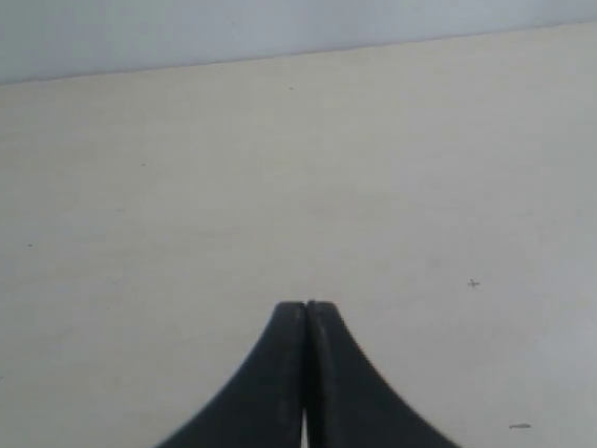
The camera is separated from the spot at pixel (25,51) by 52.7 cm.
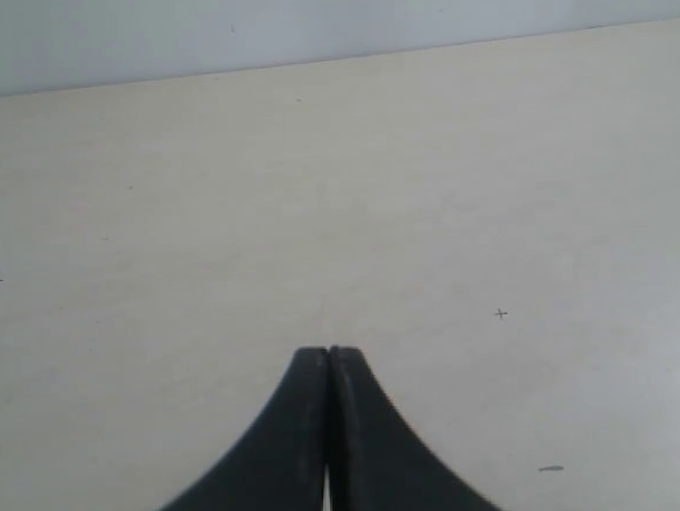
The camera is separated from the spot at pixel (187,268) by 39.3 cm.
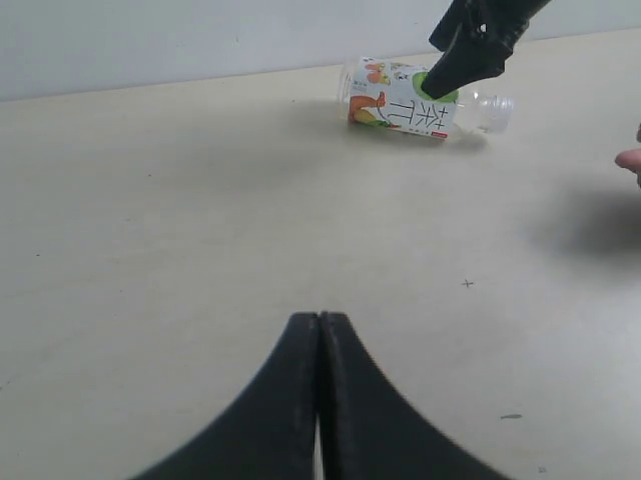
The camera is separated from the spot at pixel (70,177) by 44.5 cm.
